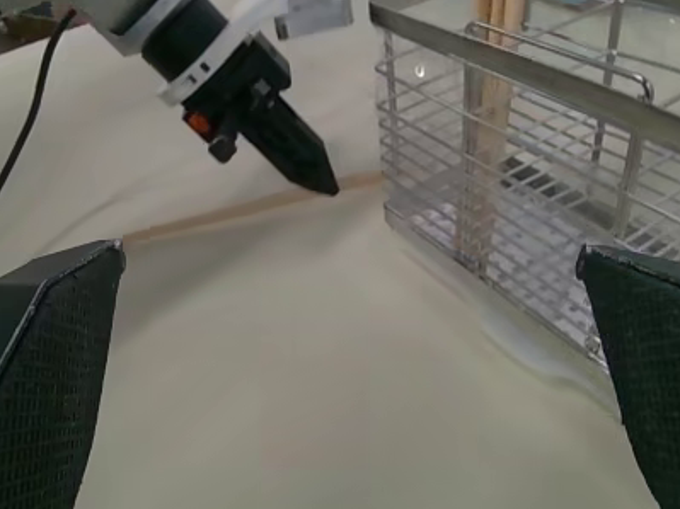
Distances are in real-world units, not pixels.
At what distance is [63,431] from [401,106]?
0.880 feet

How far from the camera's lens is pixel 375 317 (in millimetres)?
336

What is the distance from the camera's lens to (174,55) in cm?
34.0

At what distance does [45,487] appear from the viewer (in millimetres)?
68

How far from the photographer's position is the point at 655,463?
0.09 meters

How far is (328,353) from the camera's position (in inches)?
12.64

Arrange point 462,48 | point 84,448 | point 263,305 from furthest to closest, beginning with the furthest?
1. point 263,305
2. point 462,48
3. point 84,448

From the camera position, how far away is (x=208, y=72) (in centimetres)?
34.2

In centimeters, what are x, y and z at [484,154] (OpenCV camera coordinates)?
(6.0, -4.2, 28.8)

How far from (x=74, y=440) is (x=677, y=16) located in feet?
0.86

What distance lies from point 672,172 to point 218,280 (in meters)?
0.23

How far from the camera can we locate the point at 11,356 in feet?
0.20

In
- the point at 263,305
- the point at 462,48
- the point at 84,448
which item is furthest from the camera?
the point at 263,305

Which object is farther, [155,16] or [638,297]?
[155,16]

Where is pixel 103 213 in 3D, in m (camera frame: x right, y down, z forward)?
(-0.152, -0.026, 0.420)

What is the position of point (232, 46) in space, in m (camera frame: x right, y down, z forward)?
(-0.055, -0.107, 0.339)

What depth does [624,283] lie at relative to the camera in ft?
0.31

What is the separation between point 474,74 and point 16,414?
219 mm

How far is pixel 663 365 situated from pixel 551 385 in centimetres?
22.2

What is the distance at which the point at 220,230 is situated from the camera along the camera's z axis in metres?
0.40

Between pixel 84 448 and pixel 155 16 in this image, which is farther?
pixel 155 16

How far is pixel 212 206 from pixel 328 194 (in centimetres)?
7.2

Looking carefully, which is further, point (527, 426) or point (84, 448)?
point (527, 426)
